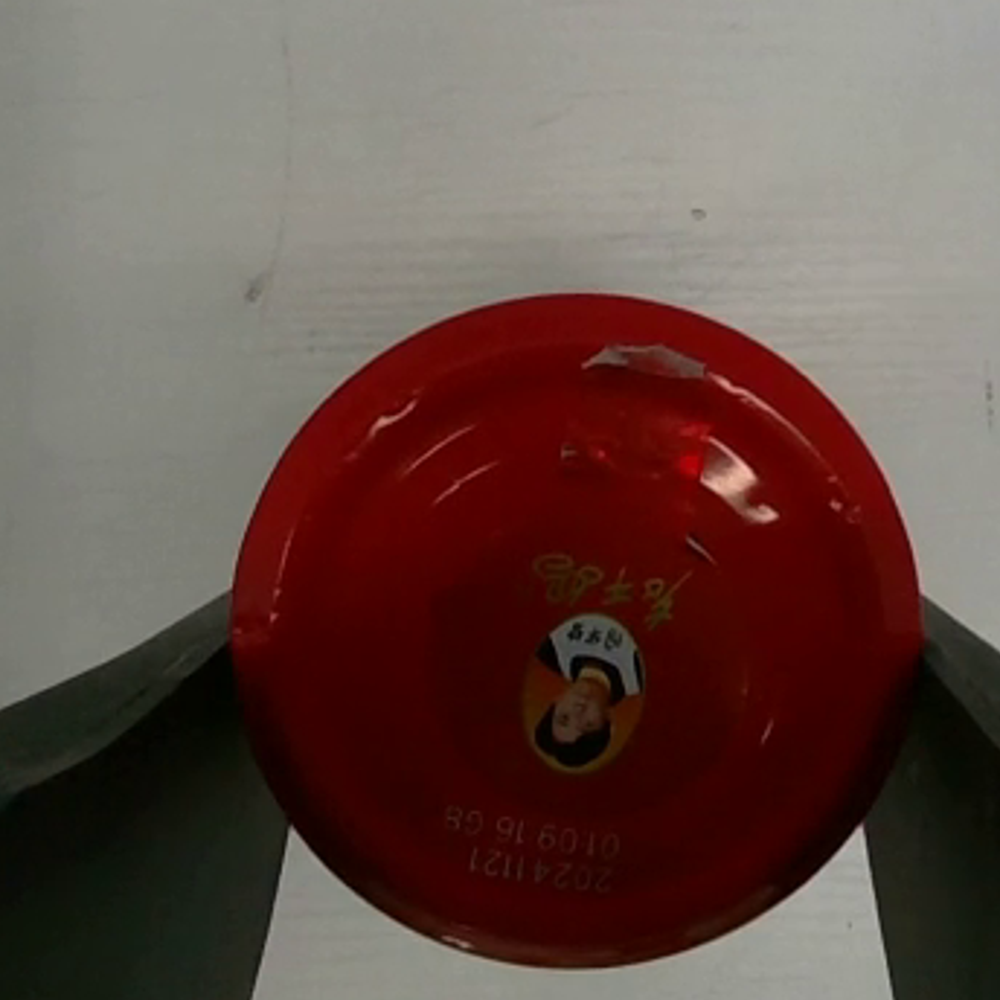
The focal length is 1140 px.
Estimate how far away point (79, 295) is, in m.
0.23
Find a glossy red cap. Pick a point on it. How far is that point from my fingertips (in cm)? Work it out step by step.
Where the fingertips would meet: at (586, 589), depth ≈ 14.9 cm
Glossy red cap: at (579, 635), depth ≈ 10.6 cm
Ahead = object depth - fingertip depth = 10.6 - 14.9 = -4.3 cm
Right of the fingertips ≈ 0.1 cm
Down from the fingertips ≈ 0.0 cm
Straight-line distance = √(ahead² + right² + down²) = √((-4.3)² + 0.1² + 0.0²) = 4.3 cm
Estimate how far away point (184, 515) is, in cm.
23.5
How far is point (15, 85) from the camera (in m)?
0.22
